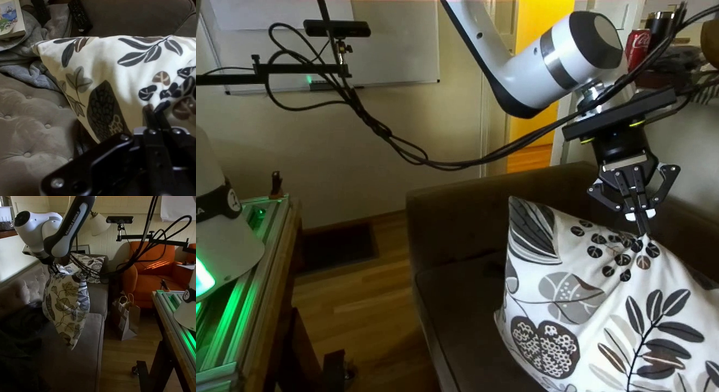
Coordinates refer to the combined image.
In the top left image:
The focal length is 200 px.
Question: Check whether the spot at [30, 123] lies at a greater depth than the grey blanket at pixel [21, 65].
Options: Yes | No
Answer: No

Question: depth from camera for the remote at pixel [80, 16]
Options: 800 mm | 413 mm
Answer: 800 mm

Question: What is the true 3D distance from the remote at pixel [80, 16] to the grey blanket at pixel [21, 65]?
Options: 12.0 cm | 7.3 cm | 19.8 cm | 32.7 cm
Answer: 32.7 cm

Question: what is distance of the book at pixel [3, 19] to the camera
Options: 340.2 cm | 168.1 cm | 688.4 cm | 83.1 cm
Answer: 83.1 cm

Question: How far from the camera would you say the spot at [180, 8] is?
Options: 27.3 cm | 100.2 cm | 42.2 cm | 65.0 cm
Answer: 65.0 cm

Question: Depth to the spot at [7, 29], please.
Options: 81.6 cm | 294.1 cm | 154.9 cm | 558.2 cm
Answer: 81.6 cm

